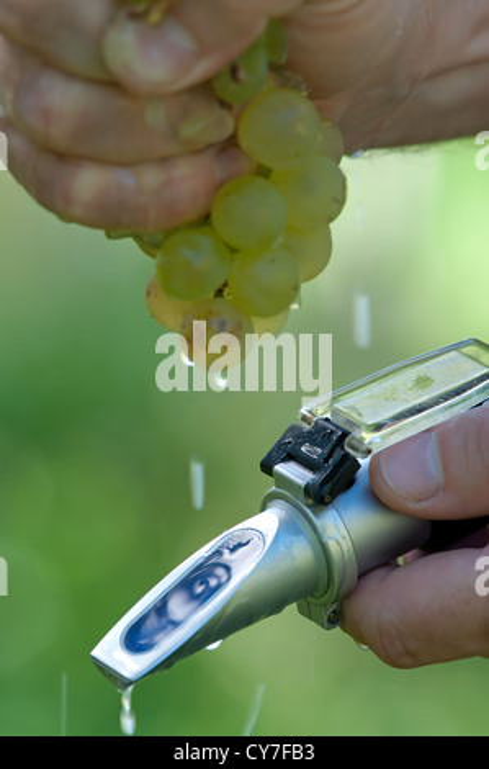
Q1. Where along the depth axis is the single grape located at (280, 130), counting from the camera? Use a full sentence.
A1. The depth of the single grape located at (280, 130) is 34.0 centimeters.

Q2. Quick one: depth of the black plastic hinge located at (316, 457)? Use a full sentence.
A2. Looking through the camera, the black plastic hinge located at (316, 457) is about 37.5 centimeters away.

Q3. Estimate the distance from the camera to the bunch of green grapes located at (255, 211). Use a full sentence.
A3. From the lens, the bunch of green grapes located at (255, 211) is about 34.2 centimeters away.

Q4. How far back from the lens is pixel (246, 254)? Use a full sentence.
A4. The z-distance from the camera to pixel (246, 254) is 35.1 centimeters.

